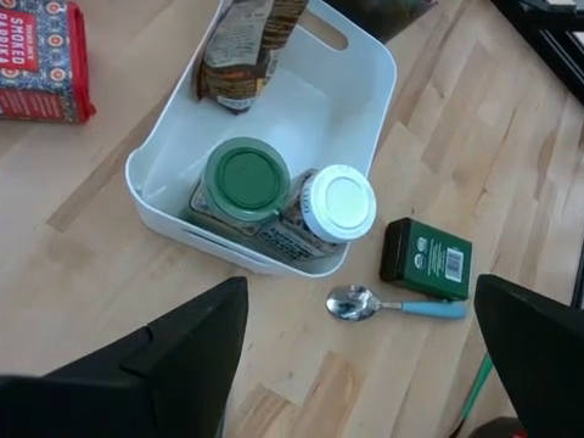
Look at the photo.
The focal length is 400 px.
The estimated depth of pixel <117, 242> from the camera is 27.7 cm.
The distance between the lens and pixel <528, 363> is 7.9 cm.
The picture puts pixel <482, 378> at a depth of 37.6 cm.
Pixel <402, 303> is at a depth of 34.4 cm.
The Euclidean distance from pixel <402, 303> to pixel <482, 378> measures 13.0 cm.
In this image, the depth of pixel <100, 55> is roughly 30.0 cm.
